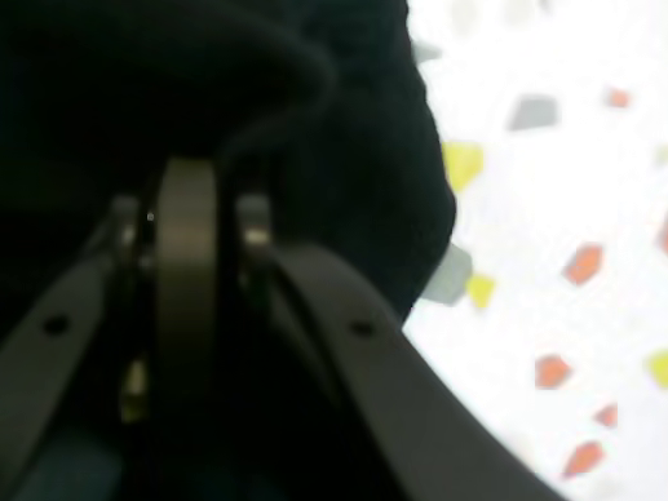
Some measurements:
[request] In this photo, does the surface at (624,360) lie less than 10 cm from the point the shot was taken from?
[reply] No
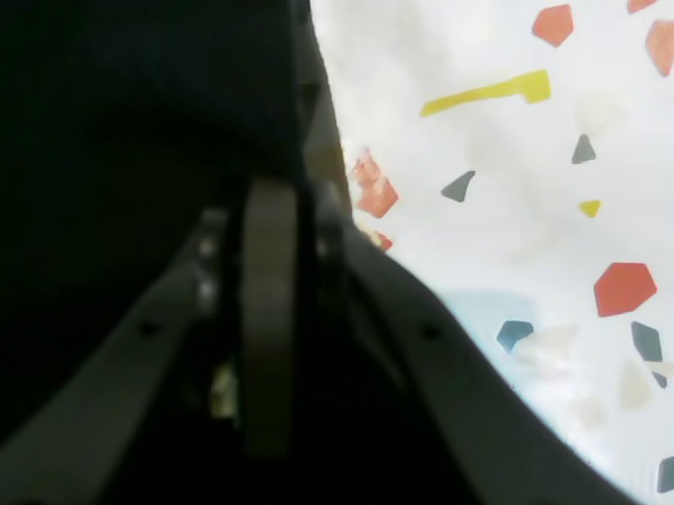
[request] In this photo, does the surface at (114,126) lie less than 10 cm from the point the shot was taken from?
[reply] No
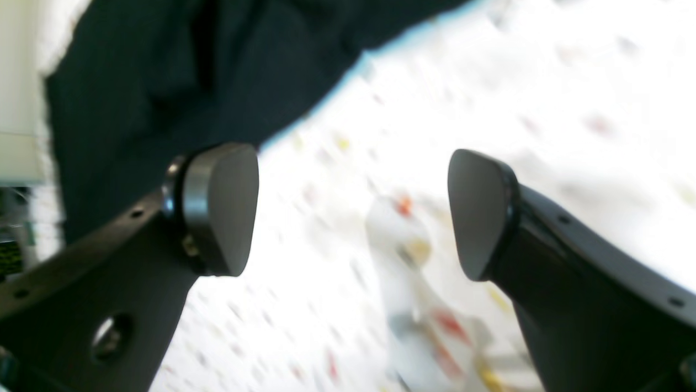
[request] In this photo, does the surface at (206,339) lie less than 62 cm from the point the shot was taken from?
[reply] Yes
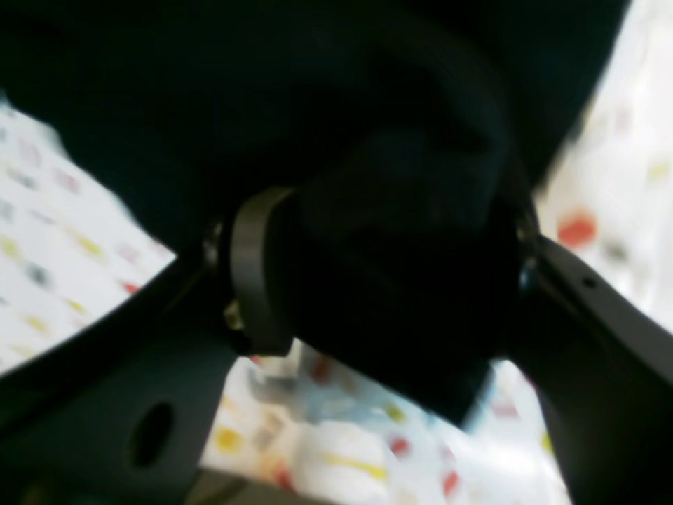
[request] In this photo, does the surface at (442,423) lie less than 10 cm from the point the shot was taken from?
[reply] No
